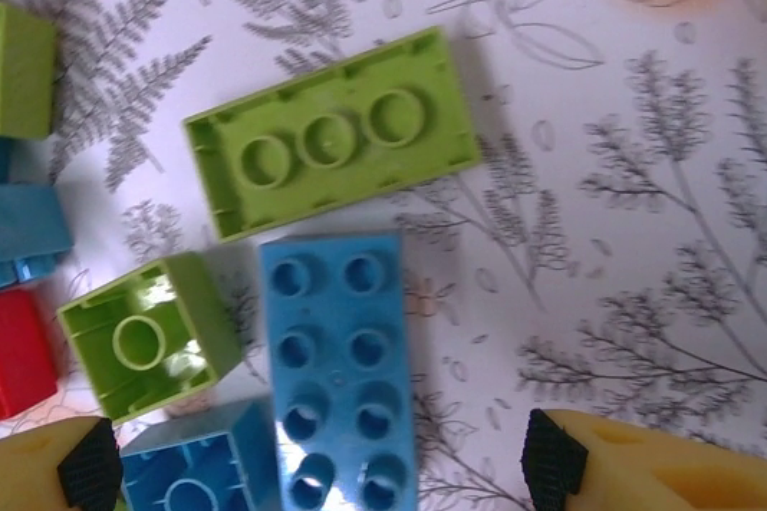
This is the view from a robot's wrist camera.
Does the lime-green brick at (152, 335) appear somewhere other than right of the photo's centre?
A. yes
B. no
A. yes
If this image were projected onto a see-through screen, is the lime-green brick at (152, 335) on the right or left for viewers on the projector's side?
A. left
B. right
A. left
